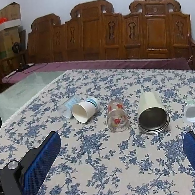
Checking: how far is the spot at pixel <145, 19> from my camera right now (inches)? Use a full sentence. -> The camera sees the spot at pixel <145, 19> at a depth of 51.7 in.
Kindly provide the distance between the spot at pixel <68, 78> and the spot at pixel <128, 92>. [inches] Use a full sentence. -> The vector from the spot at pixel <68, 78> to the spot at pixel <128, 92> has a length of 15.8 in.
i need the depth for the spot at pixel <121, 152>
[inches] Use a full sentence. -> From the viewpoint of this photo, the spot at pixel <121, 152> is 14.6 in away.
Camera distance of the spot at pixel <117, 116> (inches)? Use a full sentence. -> Seen from the camera, the spot at pixel <117, 116> lies at a depth of 17.4 in.
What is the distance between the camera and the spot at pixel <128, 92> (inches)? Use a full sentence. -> From the lens, the spot at pixel <128, 92> is about 25.6 in away.
